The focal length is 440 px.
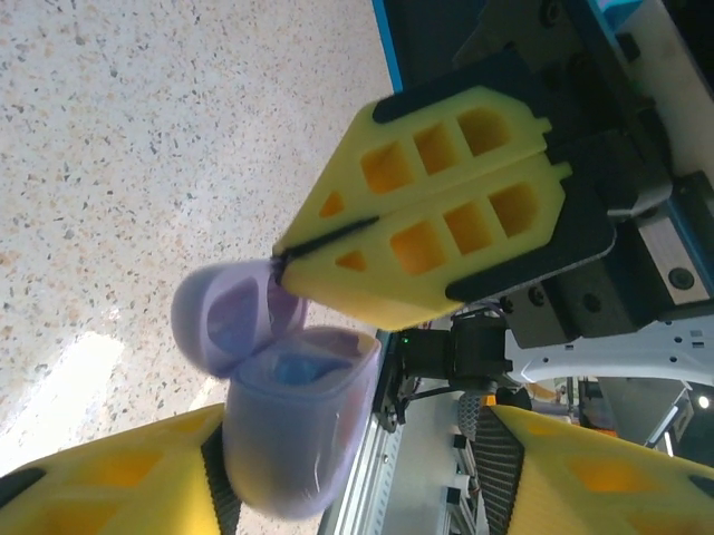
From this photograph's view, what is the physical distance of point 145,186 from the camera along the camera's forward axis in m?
0.212

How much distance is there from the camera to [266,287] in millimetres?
91

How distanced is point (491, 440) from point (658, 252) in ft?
0.235

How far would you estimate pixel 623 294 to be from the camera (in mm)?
119

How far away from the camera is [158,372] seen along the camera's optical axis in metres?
0.219

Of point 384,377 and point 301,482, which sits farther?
point 384,377

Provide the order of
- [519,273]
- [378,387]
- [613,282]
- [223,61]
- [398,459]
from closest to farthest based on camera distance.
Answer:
[519,273] → [613,282] → [223,61] → [378,387] → [398,459]

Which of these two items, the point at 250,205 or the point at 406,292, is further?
the point at 250,205

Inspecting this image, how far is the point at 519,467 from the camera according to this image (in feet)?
0.227

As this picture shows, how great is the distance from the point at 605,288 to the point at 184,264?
7.83 inches

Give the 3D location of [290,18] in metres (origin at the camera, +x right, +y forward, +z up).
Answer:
(-0.052, 0.337, 0.194)

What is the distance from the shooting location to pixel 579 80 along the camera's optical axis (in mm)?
107

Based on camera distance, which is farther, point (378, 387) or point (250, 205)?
point (378, 387)

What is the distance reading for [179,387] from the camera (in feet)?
0.758

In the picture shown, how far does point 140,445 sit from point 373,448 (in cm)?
45.6

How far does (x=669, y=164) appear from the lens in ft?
0.362

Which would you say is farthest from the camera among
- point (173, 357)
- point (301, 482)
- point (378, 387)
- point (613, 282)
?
point (378, 387)

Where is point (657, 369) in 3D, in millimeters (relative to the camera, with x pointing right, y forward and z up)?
(270, 386, -92)

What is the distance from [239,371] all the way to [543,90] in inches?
3.53

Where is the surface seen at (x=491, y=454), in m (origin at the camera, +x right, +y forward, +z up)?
(0.025, 0.081, -0.035)

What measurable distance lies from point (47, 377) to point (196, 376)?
83mm

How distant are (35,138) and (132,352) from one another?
0.100m

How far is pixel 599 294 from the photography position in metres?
0.124
